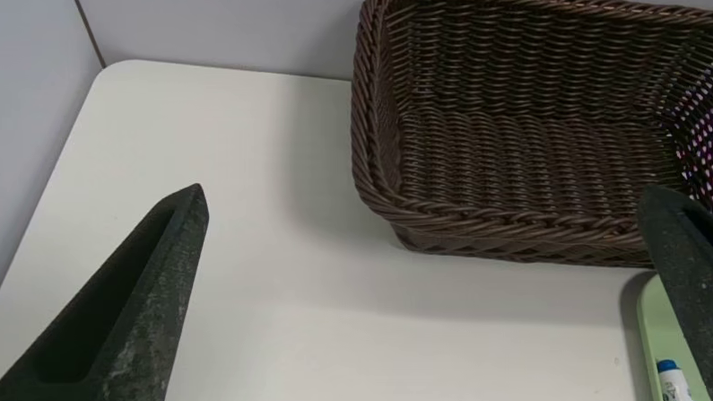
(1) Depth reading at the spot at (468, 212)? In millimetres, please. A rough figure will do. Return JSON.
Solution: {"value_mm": 317}
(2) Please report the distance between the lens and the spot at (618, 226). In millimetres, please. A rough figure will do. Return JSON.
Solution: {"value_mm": 316}
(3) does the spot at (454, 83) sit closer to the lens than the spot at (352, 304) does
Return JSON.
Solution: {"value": false}
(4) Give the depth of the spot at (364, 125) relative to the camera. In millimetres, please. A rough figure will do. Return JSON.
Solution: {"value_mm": 342}
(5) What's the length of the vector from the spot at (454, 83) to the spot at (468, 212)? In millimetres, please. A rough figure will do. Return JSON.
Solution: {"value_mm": 178}
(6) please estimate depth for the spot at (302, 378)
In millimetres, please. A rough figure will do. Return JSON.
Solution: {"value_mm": 358}
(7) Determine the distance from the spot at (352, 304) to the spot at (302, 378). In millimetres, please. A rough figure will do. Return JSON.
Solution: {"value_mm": 59}
